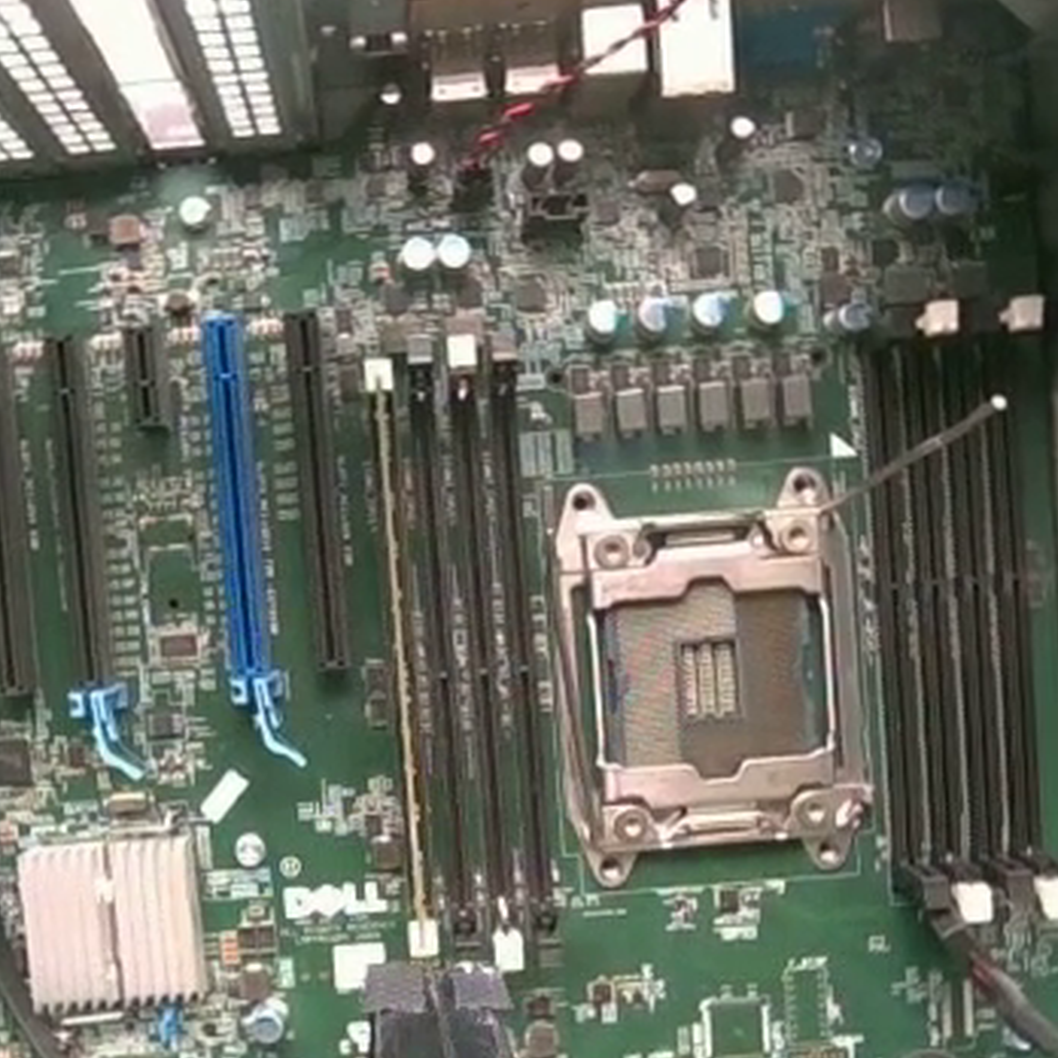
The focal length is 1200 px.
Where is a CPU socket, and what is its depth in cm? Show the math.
Pixel: (712, 715)
Edges: (697, 516), (720, 843)
Size in pixels = √((720 - 697)² + (843 - 516)²) = 328 px
True size ≈ 8.4 cm
Depth = focal length × true size / size in pixels = 1200 × 8.4 / 328 = 30.7 cm
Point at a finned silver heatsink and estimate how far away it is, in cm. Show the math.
Pixel: (104, 904)
Edges: (27, 931), (199, 913)
Size in pixels = √((199 - 27)² + (931 - 913)²) = 173 px
True size ≈ 4.5 cm
Depth = focal length × true size / size in pixels = 1200 × 4.5 / 173 = 31.2 cm
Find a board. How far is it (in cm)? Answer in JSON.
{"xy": [740, 971], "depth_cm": 31.3}
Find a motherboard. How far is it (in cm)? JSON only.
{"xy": [463, 591], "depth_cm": 30.9}
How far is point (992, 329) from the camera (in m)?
0.289
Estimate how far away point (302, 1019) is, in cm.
31.6
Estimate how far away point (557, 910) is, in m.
0.308
